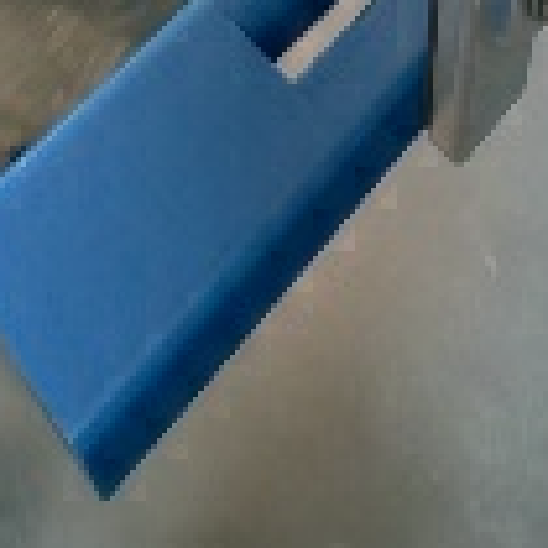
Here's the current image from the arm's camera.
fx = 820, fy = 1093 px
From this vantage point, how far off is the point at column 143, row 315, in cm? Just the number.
12.0
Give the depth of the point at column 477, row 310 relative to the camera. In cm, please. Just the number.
22.4
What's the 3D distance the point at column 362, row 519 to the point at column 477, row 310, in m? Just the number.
0.055
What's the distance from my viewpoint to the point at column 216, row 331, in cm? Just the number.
12.2
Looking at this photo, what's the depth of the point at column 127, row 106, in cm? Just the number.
13.4
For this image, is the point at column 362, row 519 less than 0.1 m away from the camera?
no
